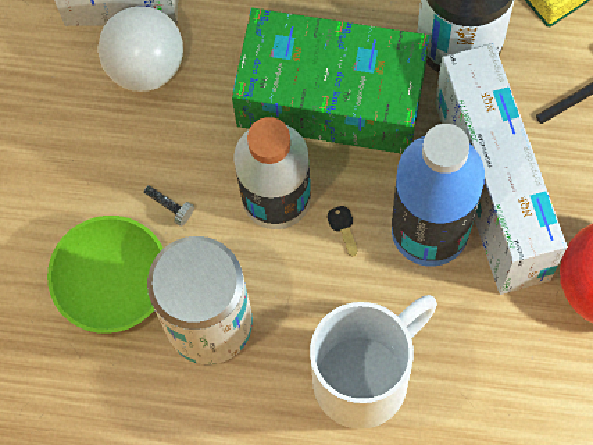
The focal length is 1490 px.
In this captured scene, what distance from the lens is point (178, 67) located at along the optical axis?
116.2cm

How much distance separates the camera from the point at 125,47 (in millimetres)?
1131

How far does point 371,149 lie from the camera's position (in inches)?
45.99

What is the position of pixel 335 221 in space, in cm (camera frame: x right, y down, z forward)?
(3.0, -0.1, 114.8)

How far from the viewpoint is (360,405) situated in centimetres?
101.4

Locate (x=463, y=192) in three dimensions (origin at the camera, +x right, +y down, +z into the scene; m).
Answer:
(0.112, -0.020, 1.006)

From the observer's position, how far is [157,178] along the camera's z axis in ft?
3.83

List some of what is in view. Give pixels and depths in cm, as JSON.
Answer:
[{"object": "bottle", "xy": [272, 174], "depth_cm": 105.3}, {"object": "can", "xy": [200, 299], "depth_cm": 100.9}]

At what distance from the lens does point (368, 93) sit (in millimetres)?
1115

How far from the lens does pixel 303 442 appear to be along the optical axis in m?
1.10

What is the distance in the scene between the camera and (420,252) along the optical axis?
110.9cm
